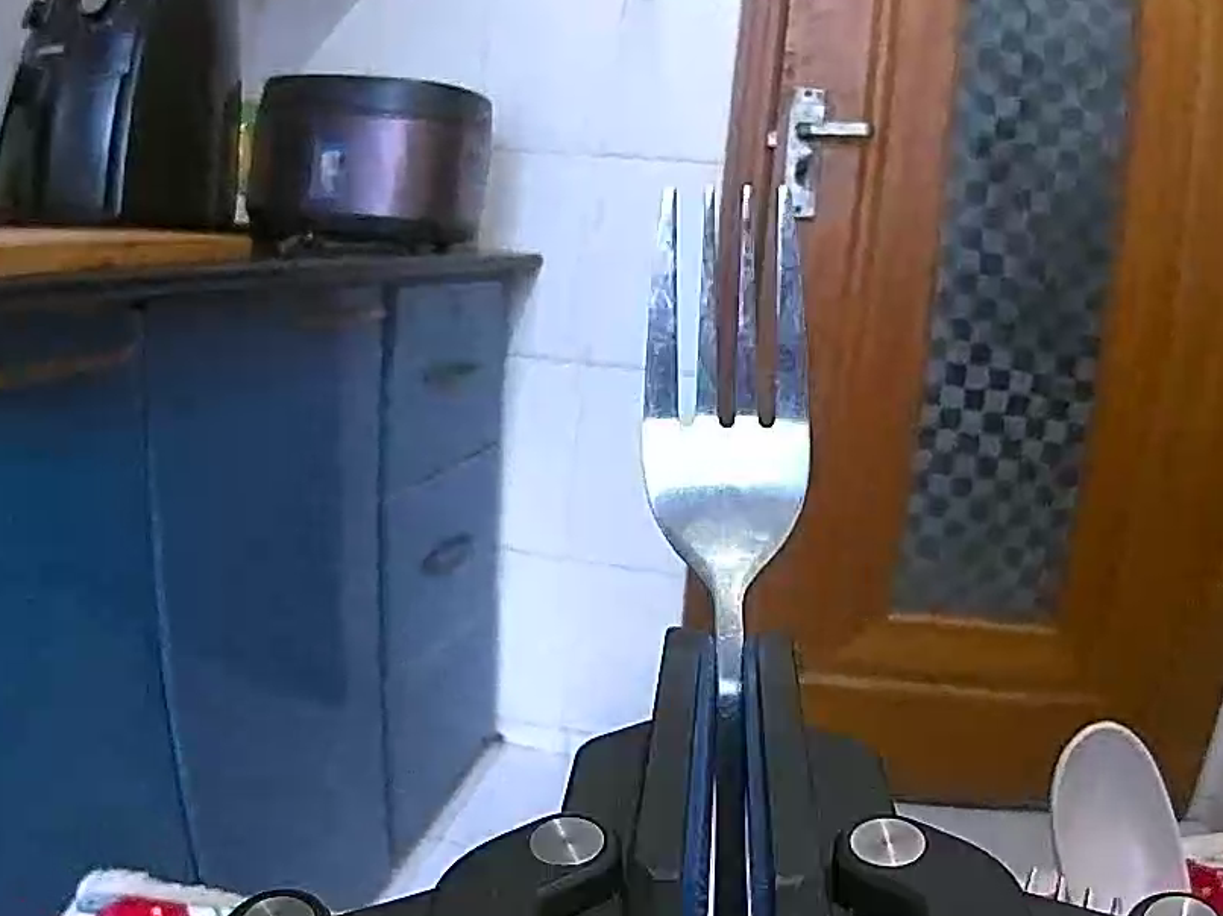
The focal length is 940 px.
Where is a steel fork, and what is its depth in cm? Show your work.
Pixel: (726, 486)
Edge pixels: (641, 448), (809, 448)
Span in pixels = 809 − 641 = 168 px
Real span ≈ 2.5 cm
Distance from the camera = focal length × real span ÷ span in pixels = 940 × 2.5 ÷ 168 = 14.0 cm
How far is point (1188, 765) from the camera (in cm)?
132.7
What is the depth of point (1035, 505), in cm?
129.9
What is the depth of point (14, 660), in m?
0.435
